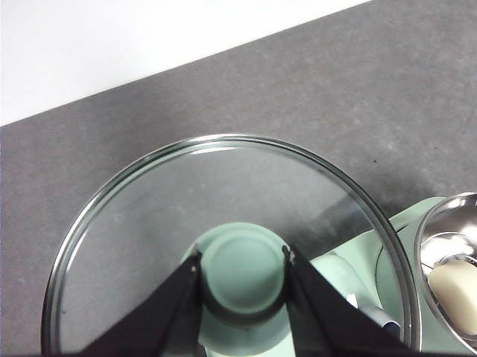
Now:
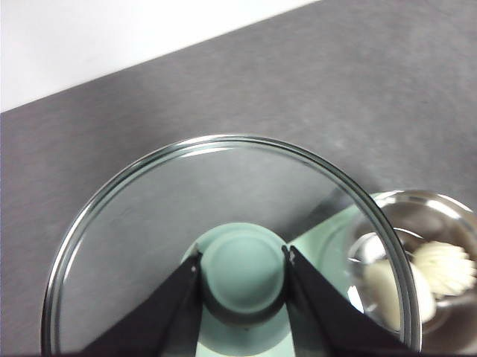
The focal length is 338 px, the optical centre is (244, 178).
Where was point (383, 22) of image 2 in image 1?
[433, 25]
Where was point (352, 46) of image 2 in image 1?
[402, 48]
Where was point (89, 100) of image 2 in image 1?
[143, 96]
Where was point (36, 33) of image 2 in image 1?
[101, 28]
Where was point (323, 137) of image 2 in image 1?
[374, 139]
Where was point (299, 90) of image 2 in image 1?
[349, 91]
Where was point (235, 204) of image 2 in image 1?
[287, 202]
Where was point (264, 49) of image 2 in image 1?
[313, 49]
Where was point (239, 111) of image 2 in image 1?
[289, 110]
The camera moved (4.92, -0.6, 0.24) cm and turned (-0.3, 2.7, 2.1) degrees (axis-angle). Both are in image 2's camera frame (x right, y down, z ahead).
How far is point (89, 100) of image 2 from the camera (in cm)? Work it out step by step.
Match in image 1: (143, 96)
Lens distortion: small
Without the rotation = (143, 96) rotated by (0.3, -2.7, -2.1) degrees = (122, 97)
Shift in x = 122 - 89 = 33 px
Pixels from centre = 122 - 244 = -122 px
Depth = (focal length * move right - pixels from centre * move ahead) / shift = (338 * 4.92 - (-122) * 0.24) / 33 = (1662.96 - (-29.28)) / 33 = 1692.24 / 33 = 51.3 cm
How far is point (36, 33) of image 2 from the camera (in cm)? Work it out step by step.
Match in image 1: (101, 28)
Lens distortion: small
Without the rotation = (101, 28) rotated by (0.3, -2.7, -2.1) degrees = (76, 28)
Shift in x = 76 - 36 = 40 px
Pixels from centre = 76 - 244 = -168 px
Depth = (focal length * move right - pixels from centre * move ahead) / shift = (338 * 4.92 - (-168) * 0.24) / 40 = (1662.96 - (-40.32)) / 40 = 1703.28 / 40 = 42.6 cm
